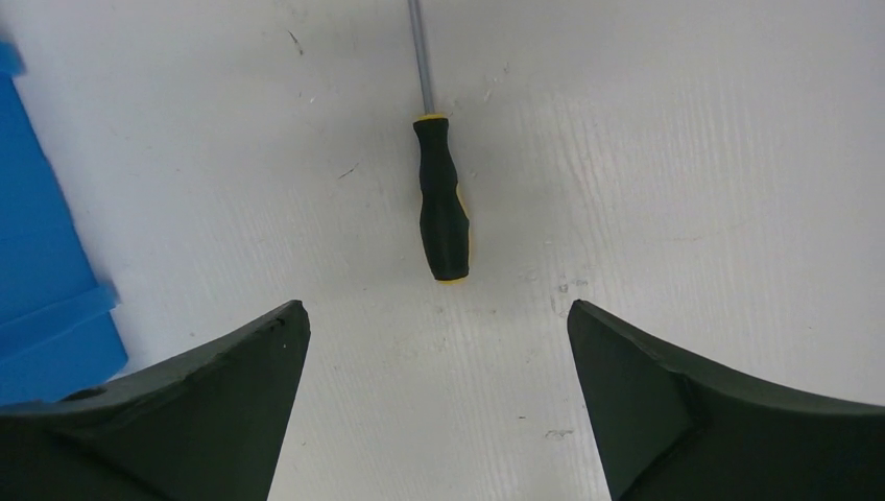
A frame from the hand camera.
Gripper pointing at the screwdriver at (444, 214) with under 2 centimetres of offset from its axis?
No
After going 10 centimetres forward, am I still short of the screwdriver at (444, 214)?
No
